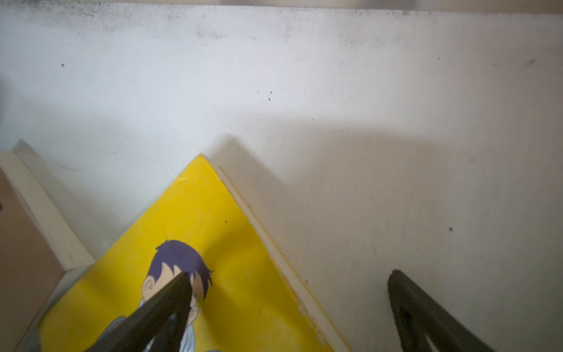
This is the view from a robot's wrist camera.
How far are the tips of the gripper jaws from the yellow cartoon book at <200, 235>? Roughly is fine. Tell me briefly.

My estimate: 52 mm.

